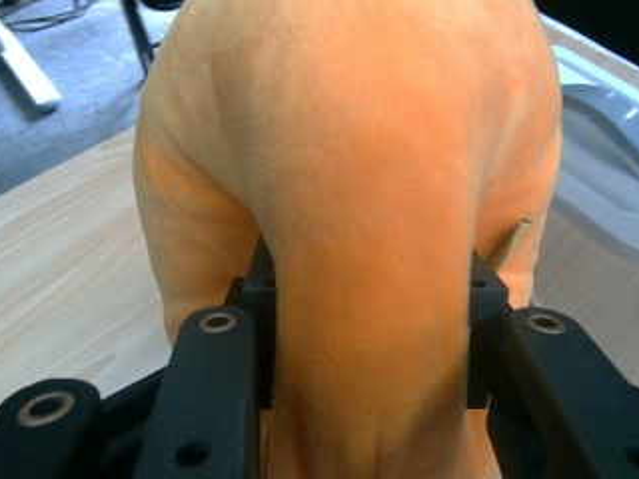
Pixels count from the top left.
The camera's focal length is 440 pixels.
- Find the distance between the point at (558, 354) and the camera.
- 2.6 in
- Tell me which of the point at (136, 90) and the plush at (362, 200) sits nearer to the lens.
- the plush at (362, 200)
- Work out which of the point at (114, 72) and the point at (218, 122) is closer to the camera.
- the point at (218, 122)
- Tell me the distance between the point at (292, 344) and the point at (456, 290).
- 1.2 in
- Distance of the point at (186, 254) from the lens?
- 4.7 in
